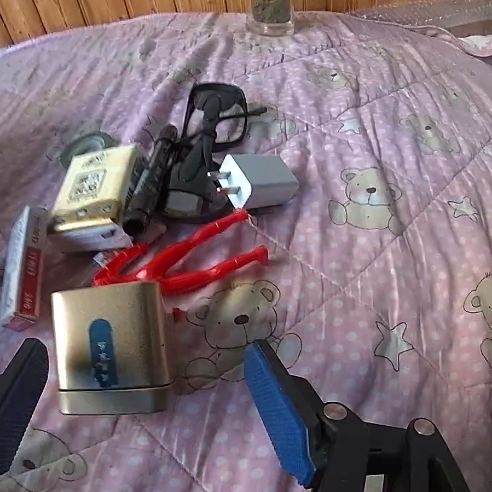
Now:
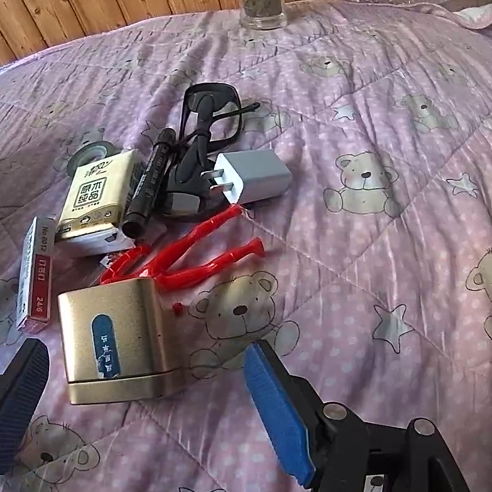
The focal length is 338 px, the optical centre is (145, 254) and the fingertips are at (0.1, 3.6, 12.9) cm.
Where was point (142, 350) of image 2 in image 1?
[142, 359]
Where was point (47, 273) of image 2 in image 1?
[37, 268]
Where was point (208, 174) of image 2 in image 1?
[214, 175]
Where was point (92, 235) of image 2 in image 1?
[87, 229]
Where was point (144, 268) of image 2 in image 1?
[141, 269]
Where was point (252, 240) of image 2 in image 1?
[257, 247]
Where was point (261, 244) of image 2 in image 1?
[266, 252]
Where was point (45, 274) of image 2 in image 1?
[35, 268]
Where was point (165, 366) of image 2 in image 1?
[166, 378]
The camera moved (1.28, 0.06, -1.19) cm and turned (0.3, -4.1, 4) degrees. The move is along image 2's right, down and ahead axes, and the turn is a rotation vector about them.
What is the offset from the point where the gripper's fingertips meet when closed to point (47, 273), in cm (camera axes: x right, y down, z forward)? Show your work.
Same point in image 1: (37, 268)
Lens distortion: small
With the camera's turn undone = (37, 268) rotated by (-0.3, 4.1, -4) degrees = (64, 276)
Parallax in x = 64 - 47 = 17 px
Pixels from centre = 64 - 145 = -81 px
Depth = (focal length * move right - pixels from centre * move ahead) / parallax = (338 * 1.28 - (-81) * (-1.19)) / 17 = (432.64 - 96.39) / 17 = 336.25 / 17 = 19.8 cm
Right of the camera ~ -5.9 cm
Down from the camera ~ 1.1 cm
Offset = (right, down, depth) - fingertips = (-5.9, 1.1, 19.8) - (0.1, 3.6, 12.9) = (-6.0, -2.5, 6.9) cm
Between the fingers? no
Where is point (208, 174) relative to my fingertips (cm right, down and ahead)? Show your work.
Same point in image 1: (214, 175)
Lens distortion: small
With the camera's turn undone = (214, 175) rotated by (-0.3, 4.1, -4) degrees = (234, 170)
Parallax in x = 234 - 208 = 26 px
Pixels from centre = 234 - 145 = 89 px
Depth = (focal length * move right - pixels from centre * move ahead) / parallax = (338 * 1.28 - 89 * (-1.19)) / 26 = (432.64 - (-105.91)) / 26 = 538.55 / 26 = 20.7 cm
Right of the camera ~ 4.0 cm
Down from the camera ~ -5.1 cm
Offset = (right, down, depth) - fingertips = (4.0, -5.1, 20.7) - (0.1, 3.6, 12.9) = (3.9, -8.7, 7.8) cm
Between the fingers? no
